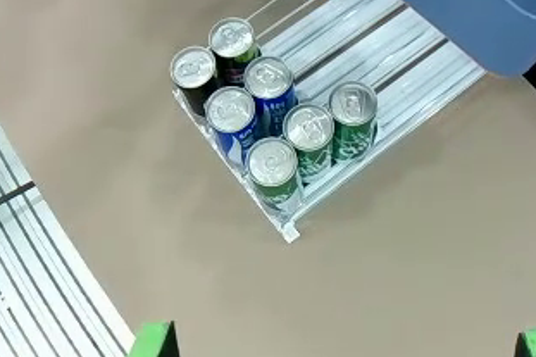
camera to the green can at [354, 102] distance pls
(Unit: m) Around 0.638 m
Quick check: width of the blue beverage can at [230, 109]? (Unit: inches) Around 1.8 in
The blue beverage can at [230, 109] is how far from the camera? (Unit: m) Around 0.634 m
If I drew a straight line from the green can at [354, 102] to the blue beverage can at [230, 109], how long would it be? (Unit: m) Around 0.129 m
